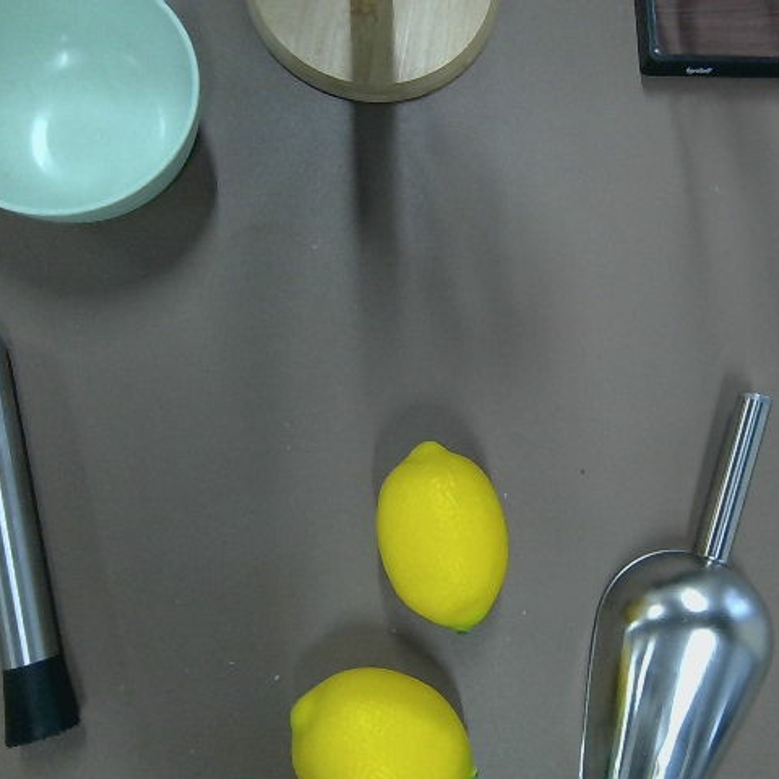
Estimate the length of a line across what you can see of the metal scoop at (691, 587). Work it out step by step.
True size ~ 7.5 cm
Edge pixels: (612, 581), (755, 593)
Size in pixels = sqrt((755 - 612)**2 + (593 - 581)**2) = 144 px
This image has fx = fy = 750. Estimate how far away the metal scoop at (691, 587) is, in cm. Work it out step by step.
Depth = focal length * true size / size in pixels = 750 * 7.5 / 144 = 39.1 cm
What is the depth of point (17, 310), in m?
0.403
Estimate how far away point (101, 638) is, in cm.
38.4
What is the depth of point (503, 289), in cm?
43.2
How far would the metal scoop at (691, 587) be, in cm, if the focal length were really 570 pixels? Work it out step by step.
Depth = focal length * true size / size in pixels = 570 * 7.5 / 144 = 29.7 cm
